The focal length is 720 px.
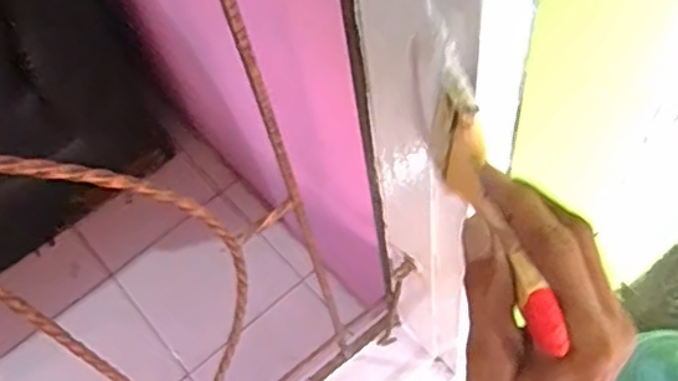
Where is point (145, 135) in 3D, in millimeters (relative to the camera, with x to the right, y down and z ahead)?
(-366, -103, 1386)

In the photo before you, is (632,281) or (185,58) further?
(632,281)

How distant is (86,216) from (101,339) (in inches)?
10.67

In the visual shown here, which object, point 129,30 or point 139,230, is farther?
point 139,230

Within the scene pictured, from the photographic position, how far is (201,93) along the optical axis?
1377mm

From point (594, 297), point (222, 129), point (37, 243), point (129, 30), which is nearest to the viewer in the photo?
point (594, 297)

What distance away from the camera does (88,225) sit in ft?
5.241

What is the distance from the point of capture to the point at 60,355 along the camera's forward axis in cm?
148.9

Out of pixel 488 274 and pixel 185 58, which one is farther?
pixel 185 58

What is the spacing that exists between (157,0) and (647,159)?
1.042m

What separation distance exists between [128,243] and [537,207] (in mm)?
1400

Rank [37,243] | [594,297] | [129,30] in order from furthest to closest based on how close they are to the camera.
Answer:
[37,243], [129,30], [594,297]

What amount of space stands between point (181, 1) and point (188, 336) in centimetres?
70.9

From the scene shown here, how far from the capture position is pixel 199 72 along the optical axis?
1366 mm

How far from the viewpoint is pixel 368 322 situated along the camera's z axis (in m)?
1.024

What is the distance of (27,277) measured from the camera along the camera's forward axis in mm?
1556

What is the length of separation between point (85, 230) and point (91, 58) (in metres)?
0.460

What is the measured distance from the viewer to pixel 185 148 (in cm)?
144.5

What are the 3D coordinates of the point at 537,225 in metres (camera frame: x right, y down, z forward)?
(0.084, 0.015, 0.302)

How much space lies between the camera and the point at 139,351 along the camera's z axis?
61.24 inches

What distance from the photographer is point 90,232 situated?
1592 mm

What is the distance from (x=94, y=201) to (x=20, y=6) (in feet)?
1.737

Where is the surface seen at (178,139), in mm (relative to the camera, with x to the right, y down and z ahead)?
(-316, -100, 1433)
